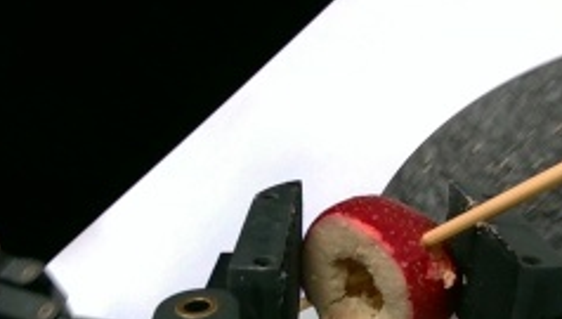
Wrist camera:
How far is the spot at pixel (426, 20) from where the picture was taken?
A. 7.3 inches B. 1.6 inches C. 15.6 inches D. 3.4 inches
C.
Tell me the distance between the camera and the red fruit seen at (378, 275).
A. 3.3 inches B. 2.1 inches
A.
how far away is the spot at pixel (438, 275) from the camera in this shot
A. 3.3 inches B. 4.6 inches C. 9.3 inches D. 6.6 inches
A.
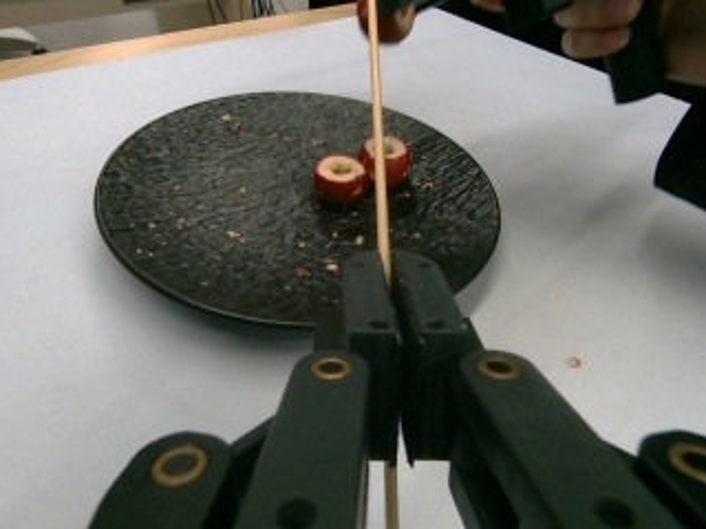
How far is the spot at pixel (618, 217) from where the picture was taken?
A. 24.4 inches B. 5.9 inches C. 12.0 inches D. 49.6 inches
C.
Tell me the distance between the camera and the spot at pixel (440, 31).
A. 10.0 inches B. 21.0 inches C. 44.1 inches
B.
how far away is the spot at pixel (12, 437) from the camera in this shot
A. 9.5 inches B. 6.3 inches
B.
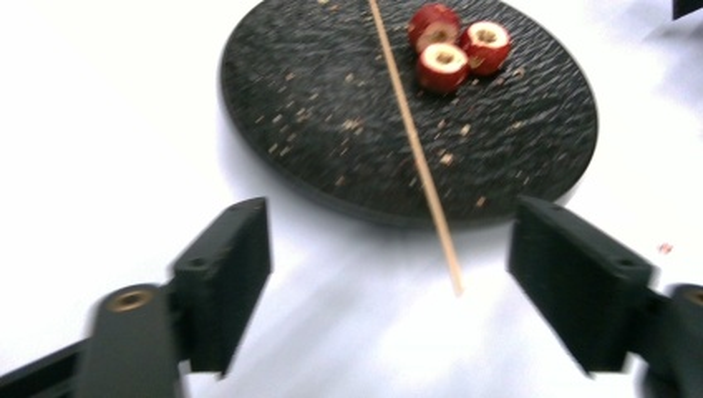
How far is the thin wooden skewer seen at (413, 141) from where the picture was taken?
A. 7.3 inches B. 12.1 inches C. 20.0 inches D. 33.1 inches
A.
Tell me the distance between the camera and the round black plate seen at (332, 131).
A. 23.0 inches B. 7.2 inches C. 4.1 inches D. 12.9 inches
B.
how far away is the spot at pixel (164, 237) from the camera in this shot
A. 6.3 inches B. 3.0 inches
A.
